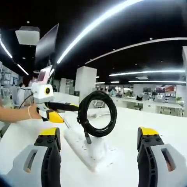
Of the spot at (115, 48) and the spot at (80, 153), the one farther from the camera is the spot at (115, 48).
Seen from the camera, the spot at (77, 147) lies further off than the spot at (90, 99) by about 0.045 m.
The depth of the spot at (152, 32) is 1.476 m.
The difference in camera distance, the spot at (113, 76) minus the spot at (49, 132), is 5.015 m.
